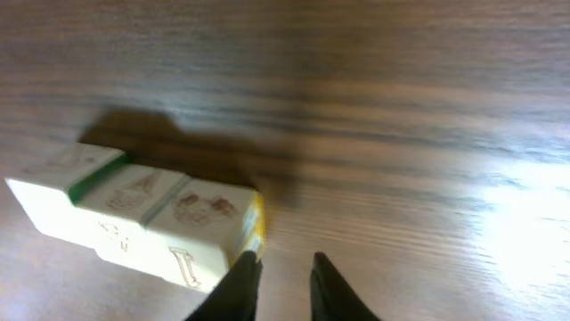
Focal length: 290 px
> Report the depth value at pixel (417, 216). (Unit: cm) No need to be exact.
roughly 10 centimetres
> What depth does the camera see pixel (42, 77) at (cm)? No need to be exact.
roughly 12 centimetres
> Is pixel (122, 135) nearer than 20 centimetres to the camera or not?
yes
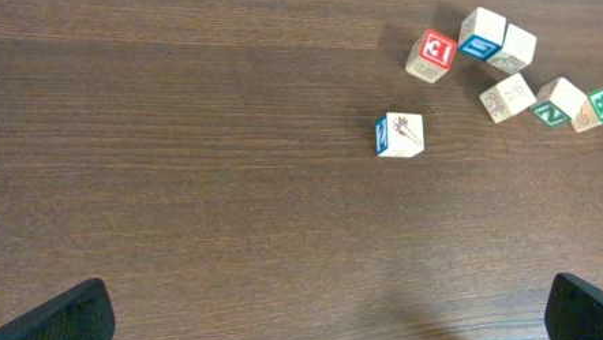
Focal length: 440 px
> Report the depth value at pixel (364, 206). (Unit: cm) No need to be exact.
roughly 36 centimetres
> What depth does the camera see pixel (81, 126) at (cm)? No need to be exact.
roughly 34 centimetres
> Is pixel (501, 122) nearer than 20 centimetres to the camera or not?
no
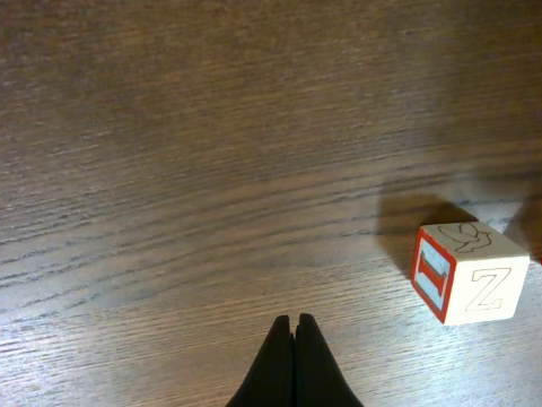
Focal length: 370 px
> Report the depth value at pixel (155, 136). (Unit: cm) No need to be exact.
roughly 13 centimetres
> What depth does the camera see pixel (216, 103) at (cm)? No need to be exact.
roughly 13 centimetres
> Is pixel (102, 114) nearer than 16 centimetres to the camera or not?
yes
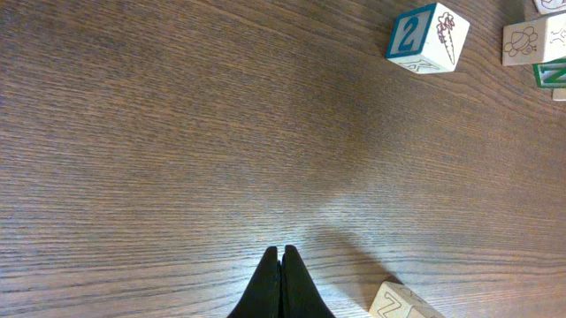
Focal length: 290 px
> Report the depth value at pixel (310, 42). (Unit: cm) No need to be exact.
roughly 17 centimetres
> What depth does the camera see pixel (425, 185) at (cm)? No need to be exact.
roughly 23 centimetres
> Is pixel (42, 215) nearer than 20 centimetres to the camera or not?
yes
